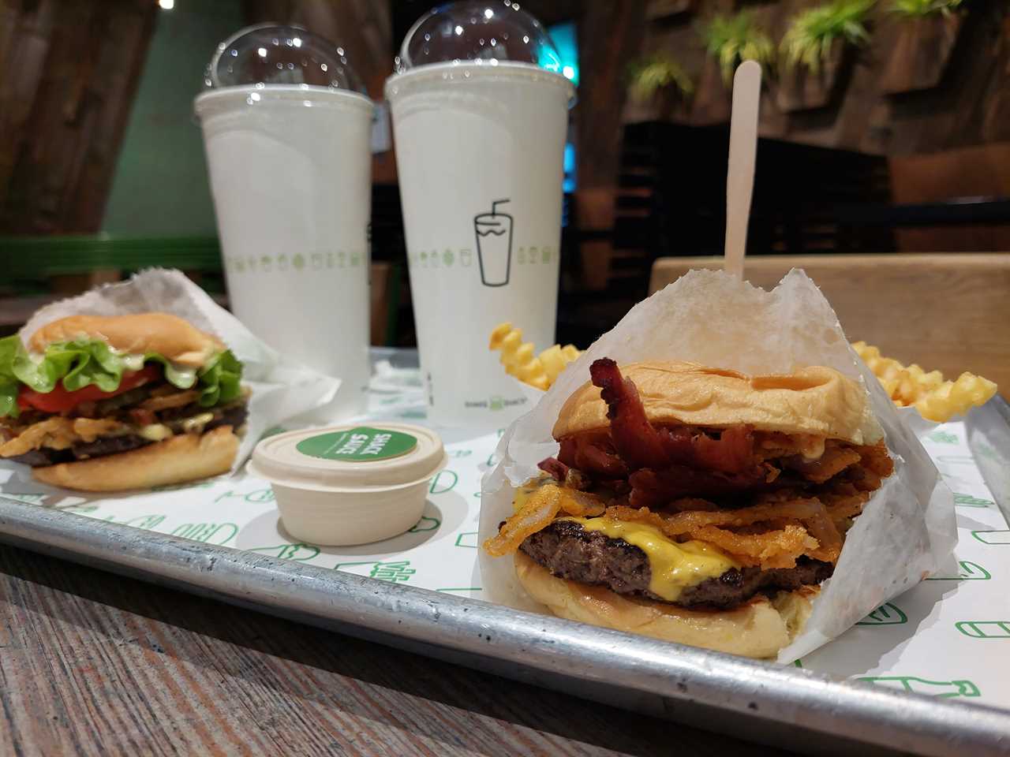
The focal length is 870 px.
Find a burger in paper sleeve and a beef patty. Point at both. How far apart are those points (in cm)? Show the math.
Burger in paper sleeve: pixel (715, 482), depth ≈ 25.6 cm
Beef patty: pixel (637, 572), depth ≈ 24.5 cm
Difference across the image ≈ 3.4 cm
Depth difference = 25.6 - 24.5 = 1.1 cm
Distance = sqrt(difference across the image^2 + depth difference^2) = sqrt(3.4^2 + 1.1^2) = 3.6 cm
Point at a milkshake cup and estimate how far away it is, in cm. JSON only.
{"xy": [294, 199], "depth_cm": 48.3}
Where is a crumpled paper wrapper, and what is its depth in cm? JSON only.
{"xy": [754, 346], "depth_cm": 29.2}
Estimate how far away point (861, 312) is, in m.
0.535
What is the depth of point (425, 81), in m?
0.451
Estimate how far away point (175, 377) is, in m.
0.419
